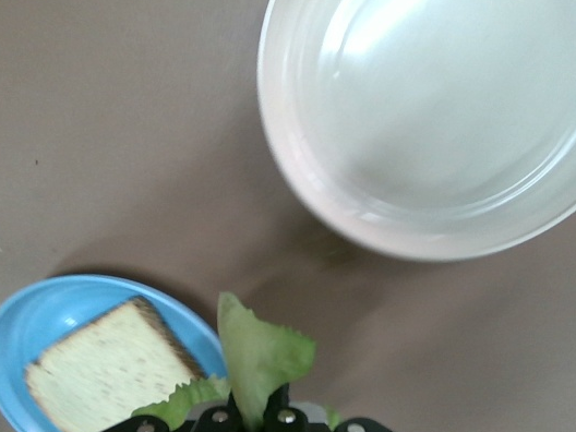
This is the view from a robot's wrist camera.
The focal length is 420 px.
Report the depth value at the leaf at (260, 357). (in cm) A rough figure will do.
about 14 cm
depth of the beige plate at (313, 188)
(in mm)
about 247 mm
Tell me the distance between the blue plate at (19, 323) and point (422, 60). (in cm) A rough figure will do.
about 32 cm
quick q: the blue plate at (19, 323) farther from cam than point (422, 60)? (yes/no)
yes
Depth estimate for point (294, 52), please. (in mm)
about 227 mm
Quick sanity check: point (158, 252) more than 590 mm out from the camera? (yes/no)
no
